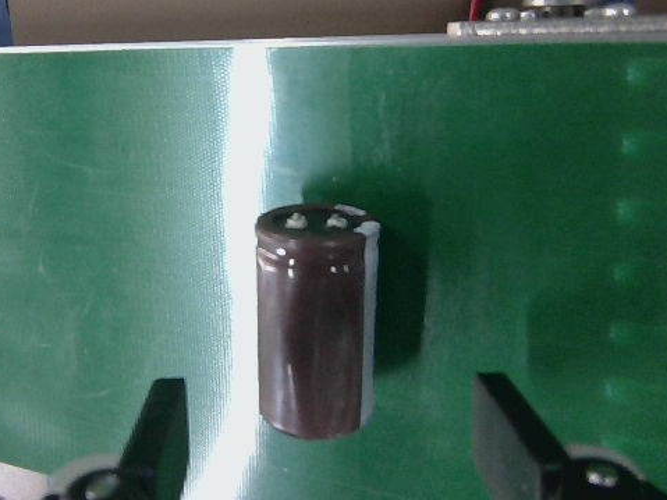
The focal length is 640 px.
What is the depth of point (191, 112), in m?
0.184
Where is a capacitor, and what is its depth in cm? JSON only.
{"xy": [318, 250], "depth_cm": 14.8}
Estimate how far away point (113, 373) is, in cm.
21.5
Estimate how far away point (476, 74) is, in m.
0.154
